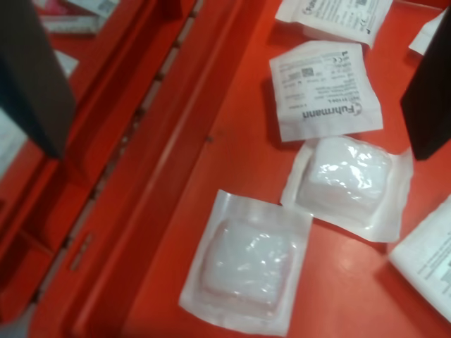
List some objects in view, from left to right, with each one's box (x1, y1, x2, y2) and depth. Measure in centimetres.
red plastic crate: [0, 0, 194, 323]; 27.9 cm
white gauze packet: [0, 107, 27, 180]; 30.0 cm
red plastic crate: [30, 0, 451, 338]; 33.8 cm
white gauze packet: [54, 50, 79, 77]; 36.9 cm
white gauze packet: [179, 191, 312, 336]; 26.0 cm
white gauze packet: [270, 42, 383, 142]; 31.9 cm
white gauze packet: [276, 0, 393, 47]; 35.5 cm
white gauze packet: [281, 137, 413, 242]; 28.2 cm
white gauze packet: [389, 196, 451, 322]; 25.9 cm
white gauze packet: [409, 10, 446, 55]; 35.1 cm

